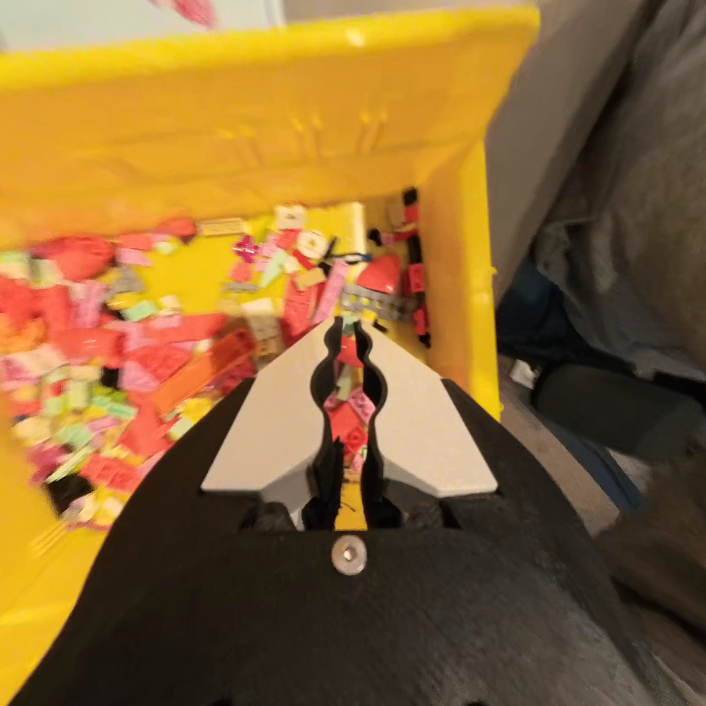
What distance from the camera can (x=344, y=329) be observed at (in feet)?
0.58

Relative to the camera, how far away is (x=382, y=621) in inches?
1.70

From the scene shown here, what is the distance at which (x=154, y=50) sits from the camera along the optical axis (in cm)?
7.5

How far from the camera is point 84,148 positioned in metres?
0.10

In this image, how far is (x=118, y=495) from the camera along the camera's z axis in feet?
0.64

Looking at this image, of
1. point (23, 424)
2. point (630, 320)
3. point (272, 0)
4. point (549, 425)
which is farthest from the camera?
point (549, 425)

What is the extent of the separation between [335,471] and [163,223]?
0.18 meters

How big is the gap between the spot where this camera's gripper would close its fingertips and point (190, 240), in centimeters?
10.6

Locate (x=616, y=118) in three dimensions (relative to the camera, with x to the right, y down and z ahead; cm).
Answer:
(17.2, -15.3, 19.4)

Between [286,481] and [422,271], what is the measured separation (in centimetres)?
15.3

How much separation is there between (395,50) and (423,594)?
13.1 cm

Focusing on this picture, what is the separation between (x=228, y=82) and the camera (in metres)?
0.09

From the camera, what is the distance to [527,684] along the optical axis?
38mm

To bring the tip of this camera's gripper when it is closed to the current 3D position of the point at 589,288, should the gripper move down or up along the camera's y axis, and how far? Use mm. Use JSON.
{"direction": "up", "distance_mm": 40}

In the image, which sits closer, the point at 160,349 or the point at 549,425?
the point at 160,349

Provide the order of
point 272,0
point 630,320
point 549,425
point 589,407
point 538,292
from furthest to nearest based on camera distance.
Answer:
point 549,425 > point 589,407 > point 538,292 > point 630,320 > point 272,0

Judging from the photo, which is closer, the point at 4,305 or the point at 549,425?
the point at 4,305

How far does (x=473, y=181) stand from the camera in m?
0.14

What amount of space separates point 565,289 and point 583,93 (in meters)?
0.16

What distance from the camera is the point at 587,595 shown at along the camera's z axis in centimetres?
4.9

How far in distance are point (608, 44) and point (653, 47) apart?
0.118ft

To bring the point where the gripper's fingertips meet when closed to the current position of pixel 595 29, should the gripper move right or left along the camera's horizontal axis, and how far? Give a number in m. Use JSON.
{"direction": "right", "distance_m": 0.143}

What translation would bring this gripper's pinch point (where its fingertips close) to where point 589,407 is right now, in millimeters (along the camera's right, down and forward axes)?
(286, 81, 206)

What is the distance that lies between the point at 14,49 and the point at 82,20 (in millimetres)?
35

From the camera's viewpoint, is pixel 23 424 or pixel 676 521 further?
pixel 23 424

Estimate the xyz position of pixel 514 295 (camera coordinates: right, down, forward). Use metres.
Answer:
(0.183, -0.065, 0.337)

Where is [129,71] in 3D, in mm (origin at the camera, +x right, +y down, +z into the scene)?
(-58, -73, 76)
